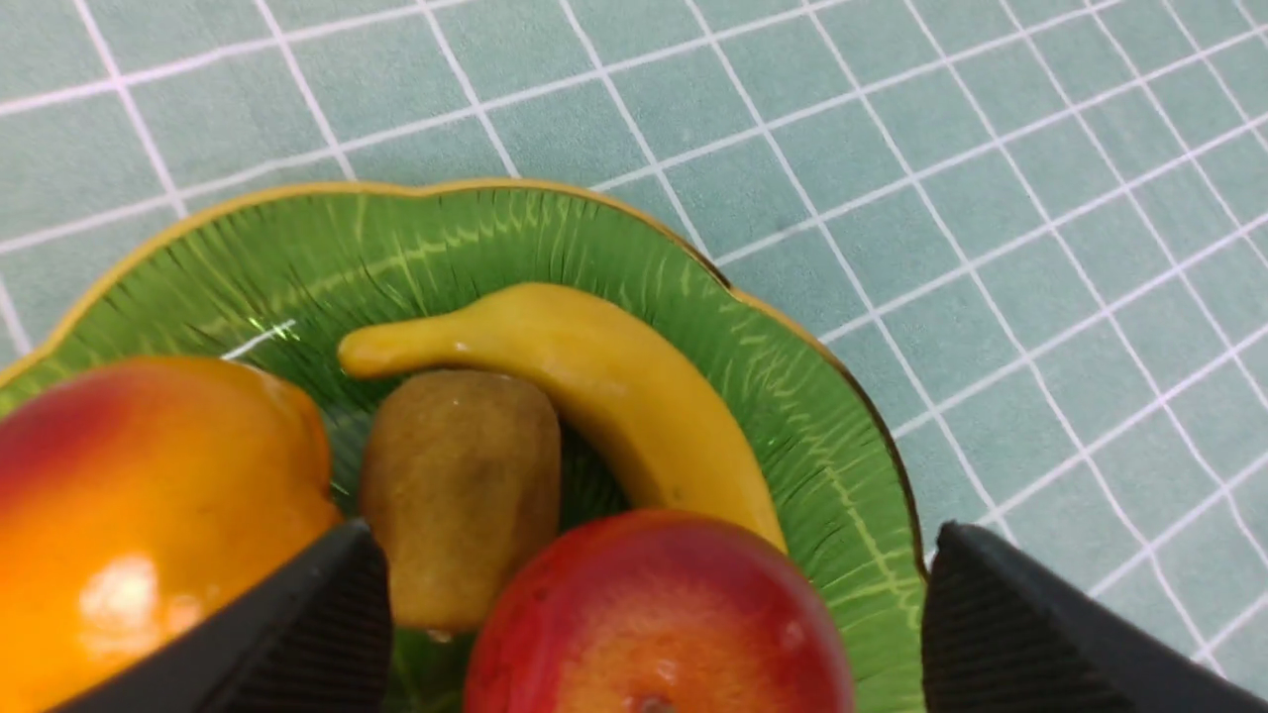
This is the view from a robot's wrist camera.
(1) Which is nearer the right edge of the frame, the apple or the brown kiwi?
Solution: the apple
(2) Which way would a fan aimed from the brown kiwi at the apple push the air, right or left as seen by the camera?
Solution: right
